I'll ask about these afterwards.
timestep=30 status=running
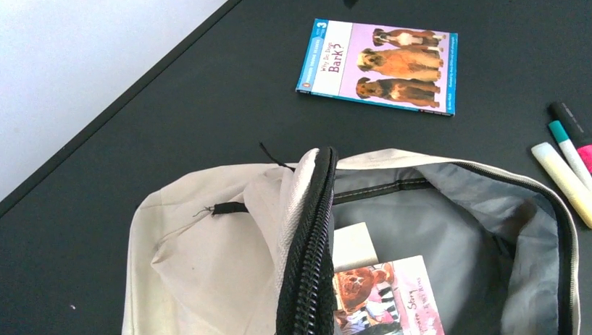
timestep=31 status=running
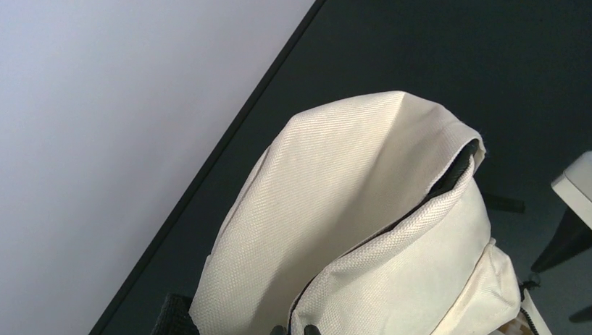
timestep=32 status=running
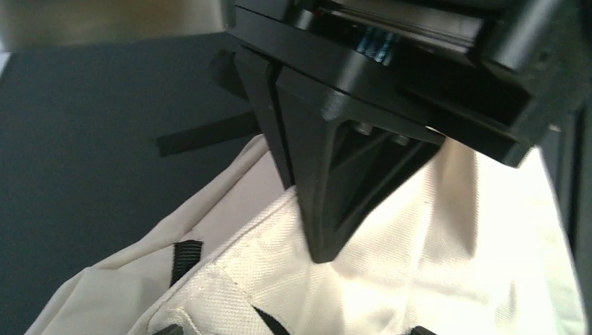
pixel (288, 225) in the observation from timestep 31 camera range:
0.149 meters.
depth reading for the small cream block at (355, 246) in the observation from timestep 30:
0.355 meters.
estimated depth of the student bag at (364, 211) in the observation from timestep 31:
0.167 meters.
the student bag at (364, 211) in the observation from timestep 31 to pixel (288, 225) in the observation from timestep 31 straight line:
0.044 meters.
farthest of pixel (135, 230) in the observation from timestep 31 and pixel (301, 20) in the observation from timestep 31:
Pixel (301, 20) in the observation from timestep 31.
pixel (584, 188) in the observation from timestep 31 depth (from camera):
0.148 meters.
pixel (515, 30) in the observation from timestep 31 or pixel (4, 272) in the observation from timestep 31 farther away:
Pixel (515, 30) in the observation from timestep 31.
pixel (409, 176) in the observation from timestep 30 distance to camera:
0.388 meters.
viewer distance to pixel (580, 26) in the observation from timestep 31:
0.445 meters.
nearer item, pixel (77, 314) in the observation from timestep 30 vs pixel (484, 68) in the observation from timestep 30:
Pixel (77, 314) in the observation from timestep 30.
